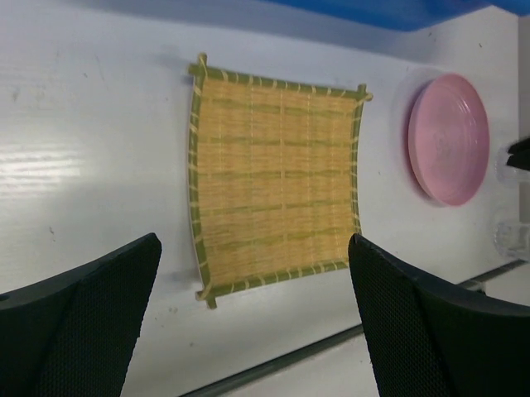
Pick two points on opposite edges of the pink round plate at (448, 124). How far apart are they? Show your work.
Actual size ~ 19.8 cm
Edges: (448, 74), (448, 204)
Size in pixels = 204 - 74 = 130 px
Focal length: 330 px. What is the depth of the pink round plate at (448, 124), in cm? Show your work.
Distance = focal length * actual size / size in pixels = 330 * 19.8 / 130 = 50.3 cm
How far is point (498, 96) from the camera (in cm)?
59.8
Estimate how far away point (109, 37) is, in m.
0.261
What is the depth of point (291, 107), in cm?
35.1
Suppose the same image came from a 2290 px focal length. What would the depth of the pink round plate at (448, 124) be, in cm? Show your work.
Distance = focal length * actual size / size in pixels = 2290 * 19.8 / 130 = 348.8 cm
